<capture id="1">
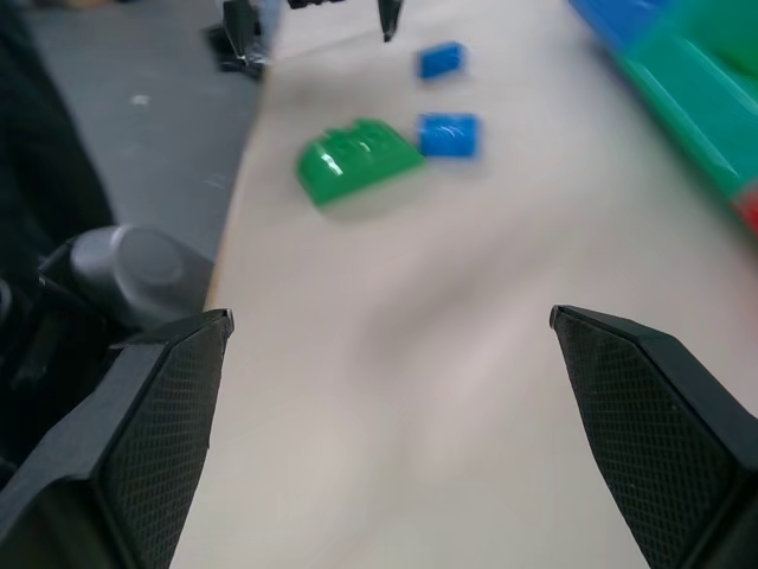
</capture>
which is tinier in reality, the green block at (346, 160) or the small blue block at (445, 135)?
the small blue block
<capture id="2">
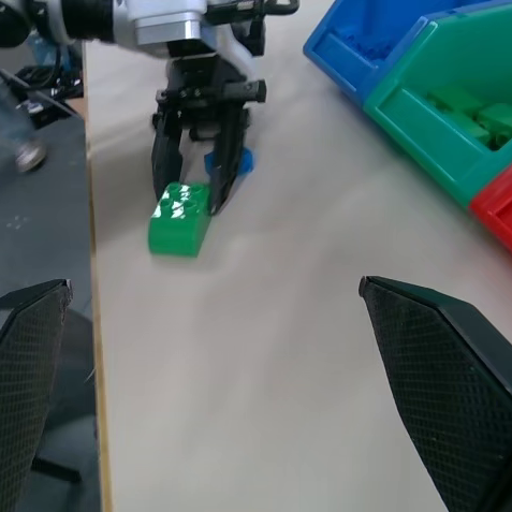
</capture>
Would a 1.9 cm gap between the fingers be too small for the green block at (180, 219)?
yep
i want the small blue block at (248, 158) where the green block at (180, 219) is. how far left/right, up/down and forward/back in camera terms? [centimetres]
4.7 cm left, 4.8 cm down, 4.5 cm back
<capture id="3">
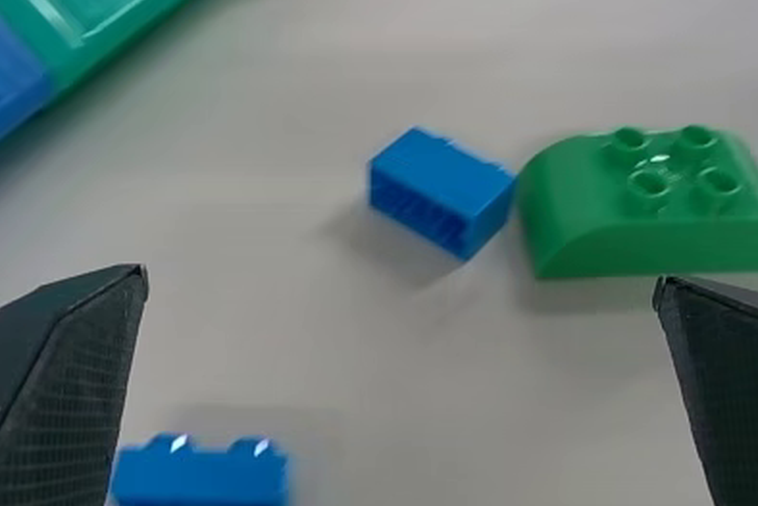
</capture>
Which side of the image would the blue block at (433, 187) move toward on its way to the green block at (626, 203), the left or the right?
right
